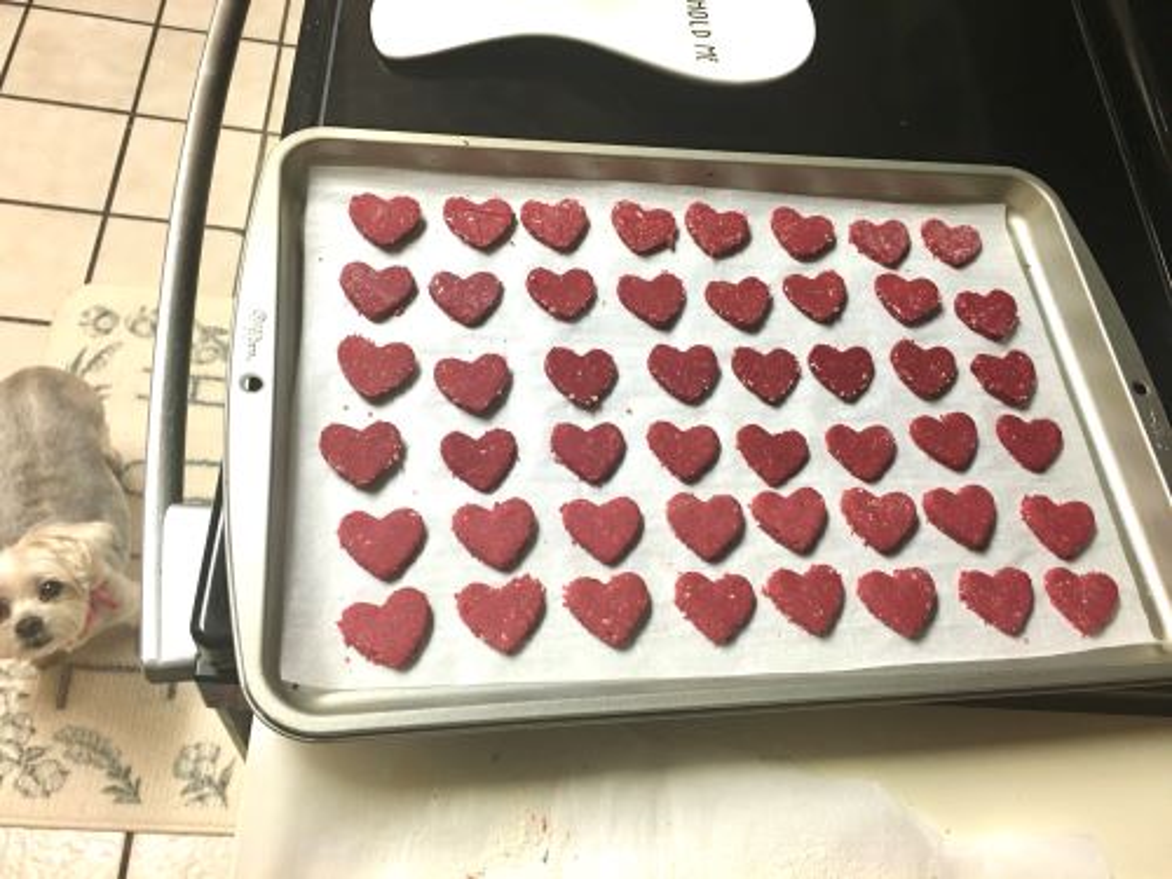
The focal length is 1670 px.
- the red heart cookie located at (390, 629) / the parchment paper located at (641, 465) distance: 6.3 inches
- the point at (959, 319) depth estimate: 36.6 inches
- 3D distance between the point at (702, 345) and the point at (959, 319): 6.0 inches
